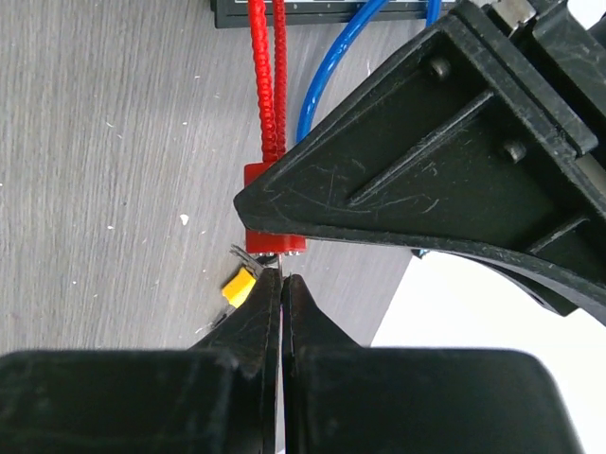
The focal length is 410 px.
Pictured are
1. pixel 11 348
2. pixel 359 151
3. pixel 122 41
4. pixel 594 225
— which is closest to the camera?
pixel 594 225

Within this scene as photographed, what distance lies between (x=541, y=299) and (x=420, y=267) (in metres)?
0.64

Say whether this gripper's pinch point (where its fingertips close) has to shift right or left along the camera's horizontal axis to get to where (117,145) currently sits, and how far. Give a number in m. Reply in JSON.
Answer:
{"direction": "left", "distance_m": 0.118}

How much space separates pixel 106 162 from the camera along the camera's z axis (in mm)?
275

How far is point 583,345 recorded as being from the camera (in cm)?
62.8

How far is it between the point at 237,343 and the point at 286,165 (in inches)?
2.54

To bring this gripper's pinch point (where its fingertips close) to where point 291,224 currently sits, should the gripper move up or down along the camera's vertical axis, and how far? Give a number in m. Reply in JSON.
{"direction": "up", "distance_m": 0.018}

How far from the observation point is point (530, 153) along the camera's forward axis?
0.350 ft

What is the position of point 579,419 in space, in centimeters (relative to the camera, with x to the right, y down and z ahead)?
(42.8, 29.8, 63.9)

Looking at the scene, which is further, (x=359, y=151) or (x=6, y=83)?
(x=6, y=83)

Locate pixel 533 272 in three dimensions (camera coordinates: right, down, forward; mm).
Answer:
(59, 12, 105)

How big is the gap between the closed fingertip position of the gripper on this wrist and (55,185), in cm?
19.2

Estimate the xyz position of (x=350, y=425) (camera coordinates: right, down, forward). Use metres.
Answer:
(0.004, 0.015, 0.031)

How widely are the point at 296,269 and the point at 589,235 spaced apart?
0.41 m

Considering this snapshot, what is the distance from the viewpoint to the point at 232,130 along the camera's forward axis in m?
0.34

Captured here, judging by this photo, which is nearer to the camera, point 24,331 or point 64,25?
point 64,25

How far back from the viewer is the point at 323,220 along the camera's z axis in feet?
0.41

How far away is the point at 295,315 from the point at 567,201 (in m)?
0.07

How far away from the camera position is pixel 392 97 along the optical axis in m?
0.12

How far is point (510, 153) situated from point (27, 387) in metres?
0.11

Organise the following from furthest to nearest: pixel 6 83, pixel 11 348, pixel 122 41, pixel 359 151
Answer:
1. pixel 11 348
2. pixel 122 41
3. pixel 6 83
4. pixel 359 151

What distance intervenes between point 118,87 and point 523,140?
24.0 cm

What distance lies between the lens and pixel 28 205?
252mm

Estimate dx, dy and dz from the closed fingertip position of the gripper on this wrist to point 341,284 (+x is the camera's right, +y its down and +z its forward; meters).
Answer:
(0.065, 0.068, 0.466)

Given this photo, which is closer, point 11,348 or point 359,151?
point 359,151

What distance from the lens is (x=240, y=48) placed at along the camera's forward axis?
0.31 m

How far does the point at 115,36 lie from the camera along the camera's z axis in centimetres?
24.2
